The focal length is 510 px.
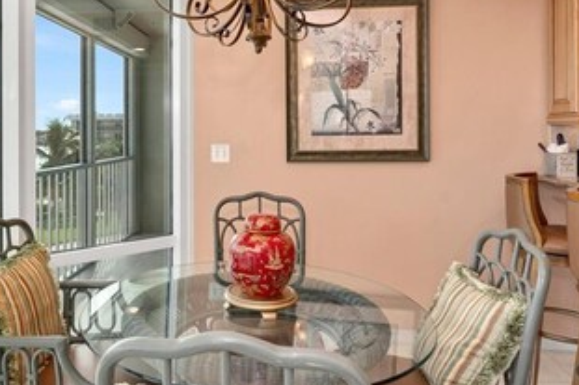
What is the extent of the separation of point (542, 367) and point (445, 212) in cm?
98

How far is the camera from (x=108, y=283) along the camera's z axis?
212cm

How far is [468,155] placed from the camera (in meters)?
3.22

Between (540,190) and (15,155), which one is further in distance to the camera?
(540,190)

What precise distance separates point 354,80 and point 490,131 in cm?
87

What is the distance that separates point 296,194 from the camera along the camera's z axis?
324 cm

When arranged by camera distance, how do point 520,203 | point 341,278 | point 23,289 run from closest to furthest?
point 23,289 < point 341,278 < point 520,203

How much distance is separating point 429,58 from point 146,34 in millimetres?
1765

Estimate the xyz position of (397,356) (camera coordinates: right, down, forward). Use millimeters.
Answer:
(298, 460, 1560)

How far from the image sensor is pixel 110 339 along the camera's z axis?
1.57 metres

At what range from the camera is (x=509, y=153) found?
323 centimetres

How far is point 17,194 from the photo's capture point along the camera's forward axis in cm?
242

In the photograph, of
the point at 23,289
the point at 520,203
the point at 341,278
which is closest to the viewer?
the point at 23,289

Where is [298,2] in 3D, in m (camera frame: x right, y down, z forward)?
(0.03, -0.68, 1.77)

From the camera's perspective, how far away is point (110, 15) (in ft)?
9.60

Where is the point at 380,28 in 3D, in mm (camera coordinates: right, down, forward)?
(543, -1014, 3100)

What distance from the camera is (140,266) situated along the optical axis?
284 centimetres

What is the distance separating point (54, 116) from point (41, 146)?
0.60 feet

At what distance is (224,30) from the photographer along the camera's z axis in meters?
1.89

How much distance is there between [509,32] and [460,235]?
1.27 m

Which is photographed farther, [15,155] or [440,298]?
[15,155]

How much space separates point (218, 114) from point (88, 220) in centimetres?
103
